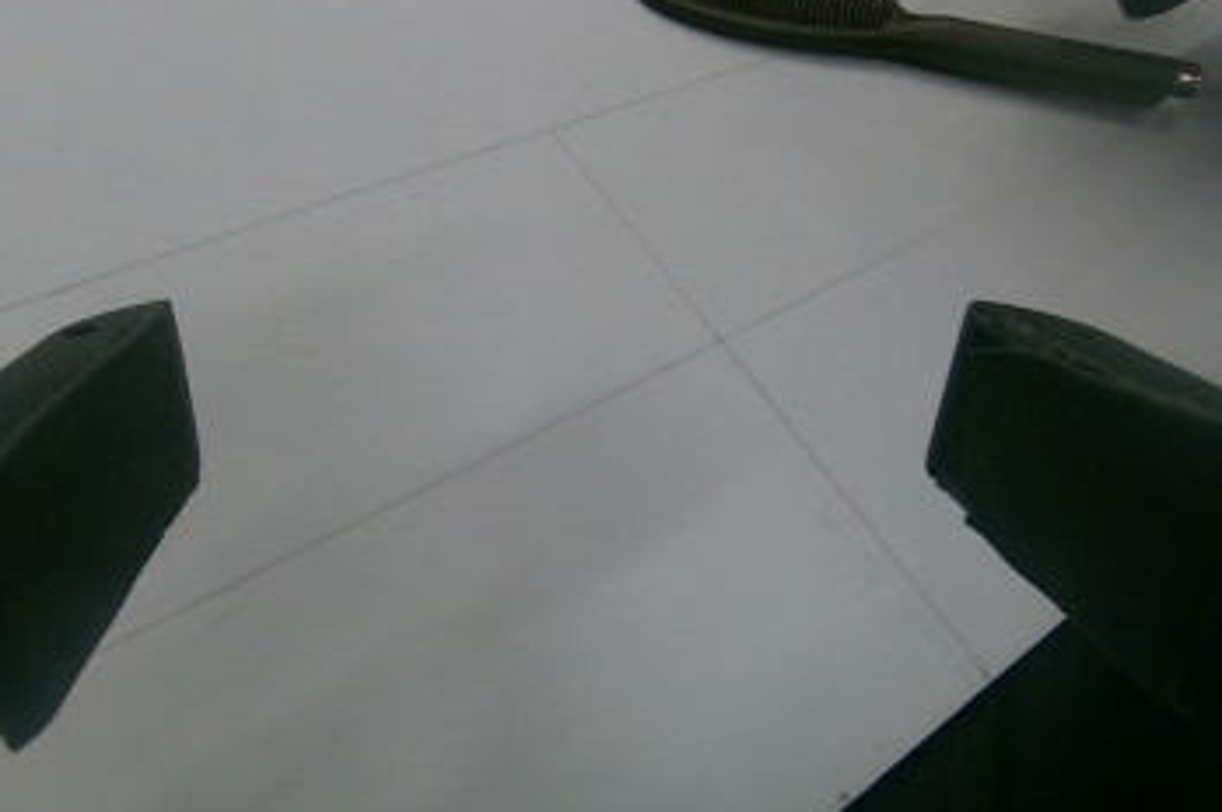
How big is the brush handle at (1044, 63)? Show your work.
Real size: about 12.3 cm
Edges: (889, 35), (1193, 90)
Size in pixels = sqrt((1193 - 889)^2 + (90 - 35)^2) = 309 px
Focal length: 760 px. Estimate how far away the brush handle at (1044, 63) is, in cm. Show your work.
Depth = focal length * real size / size in pixels = 760 * 12.3 / 309 = 30.3 cm
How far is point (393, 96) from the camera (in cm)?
24.9
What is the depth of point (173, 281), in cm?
20.3
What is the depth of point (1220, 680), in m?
0.060
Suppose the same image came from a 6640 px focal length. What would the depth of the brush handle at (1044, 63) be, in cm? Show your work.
Depth = focal length * real size / size in pixels = 6640 * 12.3 / 309 = 264.3 cm
